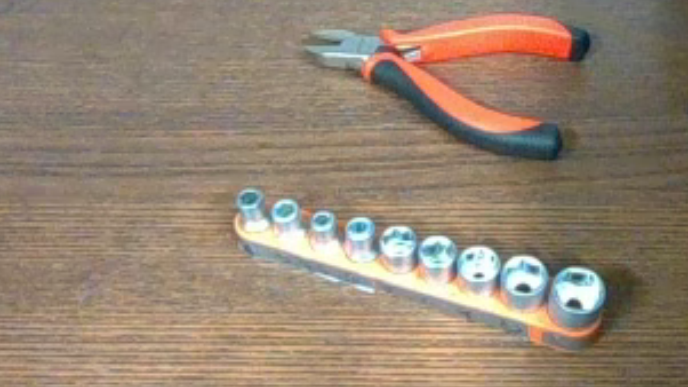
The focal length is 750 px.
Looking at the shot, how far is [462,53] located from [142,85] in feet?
0.417

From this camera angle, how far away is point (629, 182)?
25.4cm

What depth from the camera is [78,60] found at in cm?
33.3

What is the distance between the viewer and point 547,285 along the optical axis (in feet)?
0.695

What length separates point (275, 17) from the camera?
0.336 metres

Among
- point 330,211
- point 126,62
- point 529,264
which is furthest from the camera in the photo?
point 126,62

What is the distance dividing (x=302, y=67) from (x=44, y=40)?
0.111 metres

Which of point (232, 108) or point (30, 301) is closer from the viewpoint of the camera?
point (30, 301)

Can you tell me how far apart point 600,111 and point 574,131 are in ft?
0.050

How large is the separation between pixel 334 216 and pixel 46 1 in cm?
19.5

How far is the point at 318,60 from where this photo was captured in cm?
31.5

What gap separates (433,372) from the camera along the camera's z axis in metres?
0.220

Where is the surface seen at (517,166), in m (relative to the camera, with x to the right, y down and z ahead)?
(0.063, -0.010, 0.265)

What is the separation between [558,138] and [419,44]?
0.235 feet

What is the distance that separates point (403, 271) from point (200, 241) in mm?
75

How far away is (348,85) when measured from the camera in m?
0.304

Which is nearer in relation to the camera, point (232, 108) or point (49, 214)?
point (49, 214)

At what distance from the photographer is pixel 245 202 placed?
9.89 inches

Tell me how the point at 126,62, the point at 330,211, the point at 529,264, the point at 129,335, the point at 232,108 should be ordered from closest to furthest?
1. the point at 529,264
2. the point at 129,335
3. the point at 330,211
4. the point at 232,108
5. the point at 126,62

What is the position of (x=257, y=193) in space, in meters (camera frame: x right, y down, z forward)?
(-0.027, 0.001, 0.252)

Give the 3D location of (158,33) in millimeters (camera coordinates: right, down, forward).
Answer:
(-75, -66, 338)

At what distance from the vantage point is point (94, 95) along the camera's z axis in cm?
31.8

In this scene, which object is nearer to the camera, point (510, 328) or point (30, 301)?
point (510, 328)
